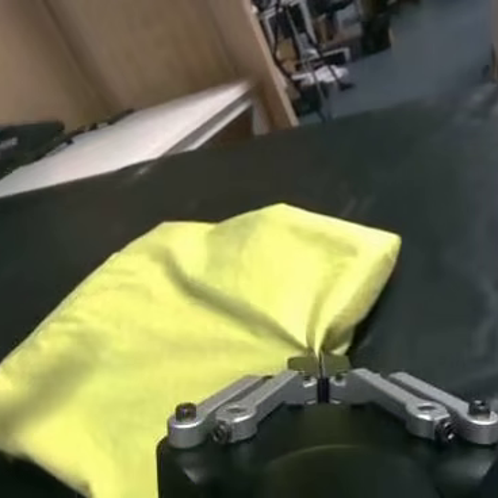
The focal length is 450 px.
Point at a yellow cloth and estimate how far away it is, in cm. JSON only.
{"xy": [241, 292], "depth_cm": 25.7}
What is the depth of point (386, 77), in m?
3.78
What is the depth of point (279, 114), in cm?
123.4
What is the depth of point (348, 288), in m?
0.26
